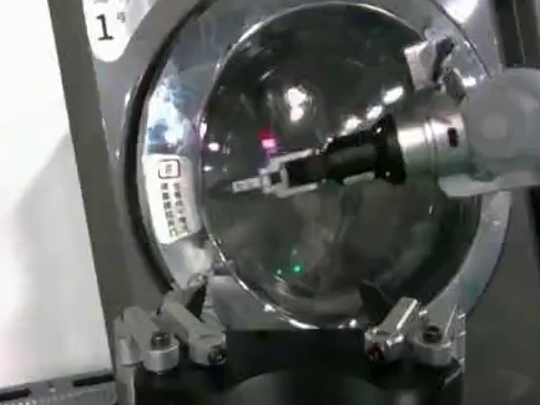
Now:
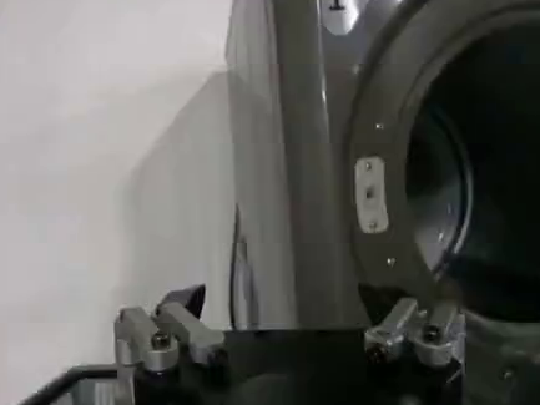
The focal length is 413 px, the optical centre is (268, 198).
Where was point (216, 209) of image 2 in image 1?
hidden
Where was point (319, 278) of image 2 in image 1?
[118, 280]
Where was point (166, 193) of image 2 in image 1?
[59, 213]
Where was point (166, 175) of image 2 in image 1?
[57, 195]
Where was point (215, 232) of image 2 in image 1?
hidden
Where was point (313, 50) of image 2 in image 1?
[90, 77]
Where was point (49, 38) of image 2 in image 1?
out of view
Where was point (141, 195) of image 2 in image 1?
[33, 217]
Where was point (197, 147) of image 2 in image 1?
hidden
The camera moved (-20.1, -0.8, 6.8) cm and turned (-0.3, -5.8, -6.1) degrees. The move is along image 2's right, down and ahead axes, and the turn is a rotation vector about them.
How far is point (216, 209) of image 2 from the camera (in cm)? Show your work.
Same point in image 1: hidden, so can't triangulate
Depth: about 126.0 cm
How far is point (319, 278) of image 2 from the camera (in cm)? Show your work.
Same point in image 1: (118, 280)
Lens distortion: small
Without the rotation = (118, 280) rotated by (0.3, 5.8, 6.1) degrees = (156, 262)
Shift in x = 156 - 319 = -163 px
Pixels from centre = 156 - 268 = -112 px
Depth = (focal length * move right - pixels from centre * move ahead) / shift = (413 * (-20.1) - (-112) * 6.8) / (-163) = (-8301.3 - (-761.6)) / (-163) = -7539.7 / (-163) = 46.3 cm
